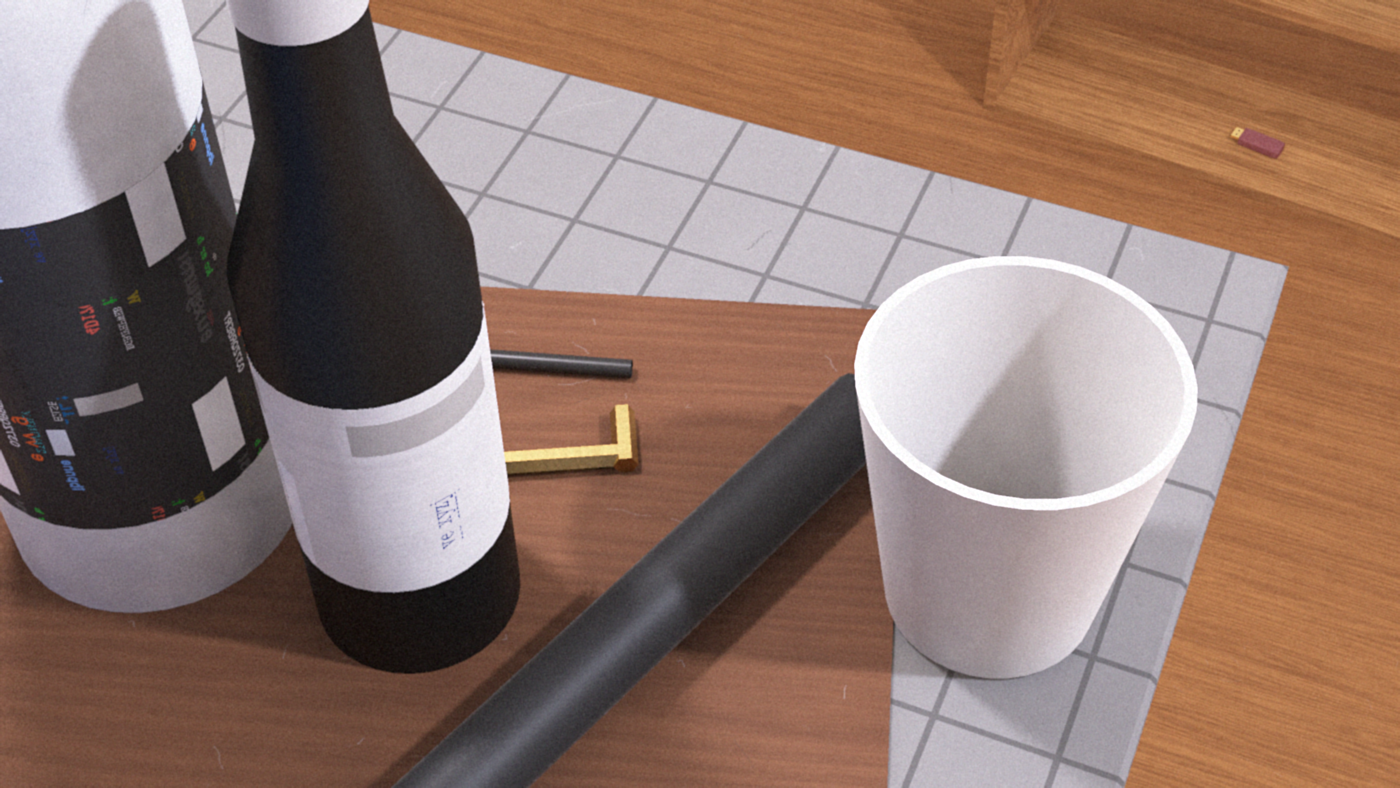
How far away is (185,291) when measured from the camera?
19.85 inches

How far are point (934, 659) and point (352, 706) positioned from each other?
16.5 cm

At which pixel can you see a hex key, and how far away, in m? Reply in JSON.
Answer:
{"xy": [586, 455], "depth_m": 0.606}

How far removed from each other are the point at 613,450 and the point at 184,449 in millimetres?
134

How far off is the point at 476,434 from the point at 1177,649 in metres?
1.19

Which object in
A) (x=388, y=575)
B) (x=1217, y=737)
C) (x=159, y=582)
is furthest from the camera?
(x=1217, y=737)

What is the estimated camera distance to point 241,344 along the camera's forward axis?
538 millimetres

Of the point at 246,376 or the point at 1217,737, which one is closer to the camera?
the point at 246,376

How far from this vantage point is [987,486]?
0.59 meters

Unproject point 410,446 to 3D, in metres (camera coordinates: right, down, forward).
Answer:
(-0.072, 0.013, 0.491)

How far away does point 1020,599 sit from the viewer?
51.9 centimetres

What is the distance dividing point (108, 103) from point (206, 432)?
116 mm

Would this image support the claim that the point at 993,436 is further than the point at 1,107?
Yes

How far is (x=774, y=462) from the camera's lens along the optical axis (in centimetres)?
58.0

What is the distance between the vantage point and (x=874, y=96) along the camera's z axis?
2.05 meters

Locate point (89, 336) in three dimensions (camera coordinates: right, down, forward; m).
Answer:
(-0.153, -0.014, 0.493)

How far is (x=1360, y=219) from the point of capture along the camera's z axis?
189.8 cm

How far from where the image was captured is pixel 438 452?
49.8 centimetres
